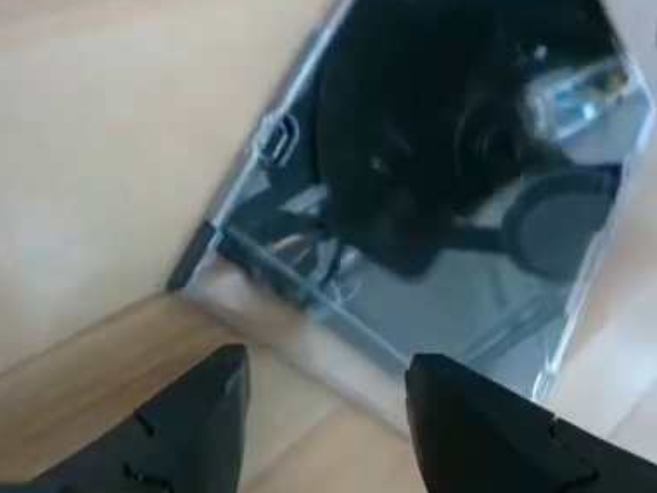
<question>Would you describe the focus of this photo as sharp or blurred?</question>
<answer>Blurred.</answer>
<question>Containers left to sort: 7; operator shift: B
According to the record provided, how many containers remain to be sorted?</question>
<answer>7 containers</answer>
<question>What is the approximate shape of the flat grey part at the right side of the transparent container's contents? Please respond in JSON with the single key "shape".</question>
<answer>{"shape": "round"}</answer>
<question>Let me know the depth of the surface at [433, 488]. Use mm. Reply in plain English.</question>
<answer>Somewhere near 92 millimetres.</answer>
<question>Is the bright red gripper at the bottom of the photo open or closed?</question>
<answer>It is open, but black, not red.</answer>
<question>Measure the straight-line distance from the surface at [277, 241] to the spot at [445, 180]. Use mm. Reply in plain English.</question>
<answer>48 millimetres or so.</answer>
